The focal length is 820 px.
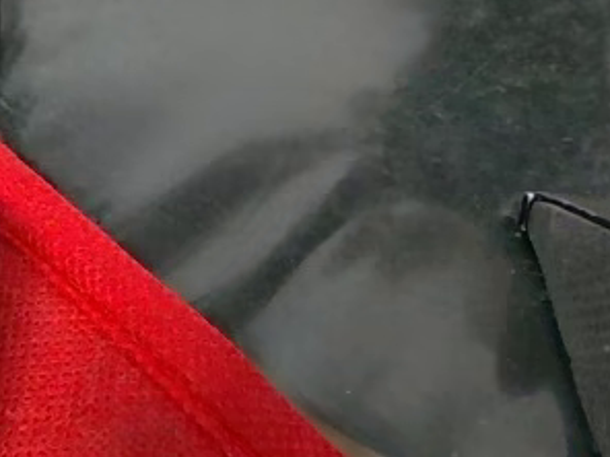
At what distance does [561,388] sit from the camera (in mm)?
100

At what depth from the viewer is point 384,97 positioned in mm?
113

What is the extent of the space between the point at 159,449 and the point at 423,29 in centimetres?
6.7

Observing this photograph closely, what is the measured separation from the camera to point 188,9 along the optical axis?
0.12 metres

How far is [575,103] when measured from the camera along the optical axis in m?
0.11

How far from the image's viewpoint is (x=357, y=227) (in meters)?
0.11

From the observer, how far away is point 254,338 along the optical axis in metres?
0.10

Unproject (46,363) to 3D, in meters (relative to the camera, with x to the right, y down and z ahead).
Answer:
(-0.031, 0.016, 0.097)

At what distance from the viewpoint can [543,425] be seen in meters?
0.10

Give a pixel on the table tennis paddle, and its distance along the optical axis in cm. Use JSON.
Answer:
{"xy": [384, 38], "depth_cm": 11.6}

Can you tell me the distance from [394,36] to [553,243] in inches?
1.45

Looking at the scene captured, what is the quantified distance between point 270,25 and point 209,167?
24 millimetres

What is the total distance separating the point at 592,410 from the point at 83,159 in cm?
6.8

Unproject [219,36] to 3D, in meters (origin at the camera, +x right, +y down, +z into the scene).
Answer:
(-0.012, -0.028, 0.116)

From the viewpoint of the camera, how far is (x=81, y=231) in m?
0.10
